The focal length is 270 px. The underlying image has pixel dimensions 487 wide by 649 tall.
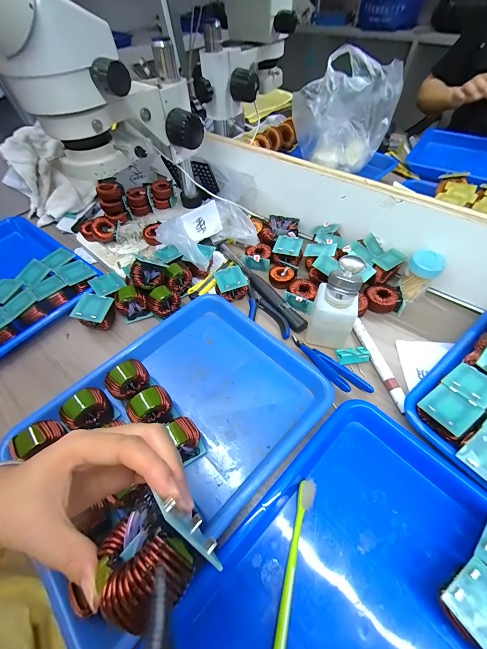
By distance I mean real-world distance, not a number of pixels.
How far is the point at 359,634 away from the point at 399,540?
0.082 metres

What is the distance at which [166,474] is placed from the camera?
14.3 centimetres

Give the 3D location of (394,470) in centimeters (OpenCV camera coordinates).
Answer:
(16.6, 16.1, 29.3)

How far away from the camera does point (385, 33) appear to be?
136.0 centimetres

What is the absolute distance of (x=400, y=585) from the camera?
0.241 m

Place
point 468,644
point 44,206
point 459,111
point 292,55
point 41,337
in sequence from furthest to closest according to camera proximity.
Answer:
point 292,55 > point 459,111 > point 44,206 > point 41,337 > point 468,644

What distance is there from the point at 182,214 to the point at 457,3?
1.763 metres

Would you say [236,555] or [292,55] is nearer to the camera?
[236,555]

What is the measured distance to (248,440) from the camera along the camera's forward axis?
31.8 centimetres

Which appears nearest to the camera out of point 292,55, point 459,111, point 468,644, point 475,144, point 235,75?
point 468,644

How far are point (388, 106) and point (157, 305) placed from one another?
0.644 metres

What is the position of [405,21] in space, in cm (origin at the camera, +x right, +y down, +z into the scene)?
(79.0, -147.6, 130.2)

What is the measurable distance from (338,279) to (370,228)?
0.618 feet

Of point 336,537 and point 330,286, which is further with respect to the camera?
point 330,286

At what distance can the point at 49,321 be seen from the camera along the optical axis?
0.417 meters

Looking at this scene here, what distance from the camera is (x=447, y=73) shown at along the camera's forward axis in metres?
0.847

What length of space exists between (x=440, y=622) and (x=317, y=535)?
11.1cm

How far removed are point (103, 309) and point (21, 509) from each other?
29.3 cm

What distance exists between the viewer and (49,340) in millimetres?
422

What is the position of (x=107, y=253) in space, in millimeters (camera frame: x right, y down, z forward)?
(-252, -132, 498)

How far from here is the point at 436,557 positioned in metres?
0.251

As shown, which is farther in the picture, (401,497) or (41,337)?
(41,337)

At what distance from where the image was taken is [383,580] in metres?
0.243
